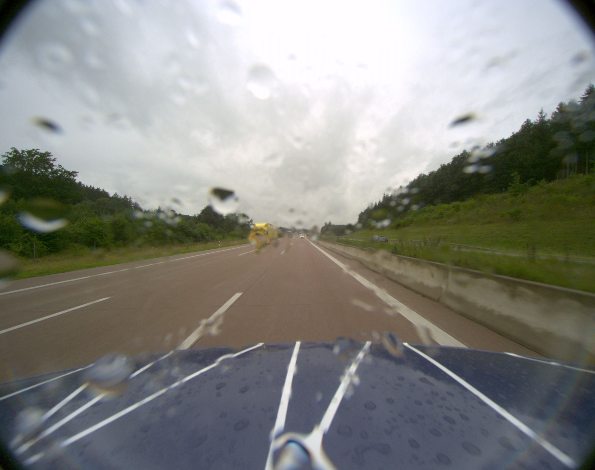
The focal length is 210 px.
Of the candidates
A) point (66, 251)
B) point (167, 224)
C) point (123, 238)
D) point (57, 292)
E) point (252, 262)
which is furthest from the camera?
point (167, 224)

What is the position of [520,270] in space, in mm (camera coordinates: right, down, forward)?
(4657, 688, 4385)

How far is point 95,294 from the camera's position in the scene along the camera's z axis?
6.66 m

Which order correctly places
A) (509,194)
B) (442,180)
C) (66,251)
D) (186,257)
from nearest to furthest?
1. (186,257)
2. (66,251)
3. (509,194)
4. (442,180)

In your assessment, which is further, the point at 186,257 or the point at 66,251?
the point at 66,251

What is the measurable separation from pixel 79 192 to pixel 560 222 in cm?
8835

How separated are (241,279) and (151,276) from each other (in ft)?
15.0

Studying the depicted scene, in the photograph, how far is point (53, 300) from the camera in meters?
5.97

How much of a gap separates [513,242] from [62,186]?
8502 centimetres

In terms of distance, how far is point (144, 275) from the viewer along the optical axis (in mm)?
9778

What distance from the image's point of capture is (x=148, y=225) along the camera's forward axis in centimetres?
3807

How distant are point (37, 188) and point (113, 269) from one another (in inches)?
2132

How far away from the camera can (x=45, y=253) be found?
21.1m

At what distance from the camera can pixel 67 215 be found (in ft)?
107

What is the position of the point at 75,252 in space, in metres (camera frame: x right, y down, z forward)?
(-26.61, 1.85, 24.87)

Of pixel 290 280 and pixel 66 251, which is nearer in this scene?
pixel 290 280

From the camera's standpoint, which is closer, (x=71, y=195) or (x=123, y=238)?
(x=123, y=238)

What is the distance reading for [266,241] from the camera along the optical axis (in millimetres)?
36800

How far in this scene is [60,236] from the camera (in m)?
23.5

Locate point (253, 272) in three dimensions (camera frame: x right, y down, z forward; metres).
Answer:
(-2.03, 1.61, 9.49)

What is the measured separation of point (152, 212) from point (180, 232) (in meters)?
17.6

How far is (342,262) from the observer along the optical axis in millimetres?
12184

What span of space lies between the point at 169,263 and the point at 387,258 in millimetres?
13431
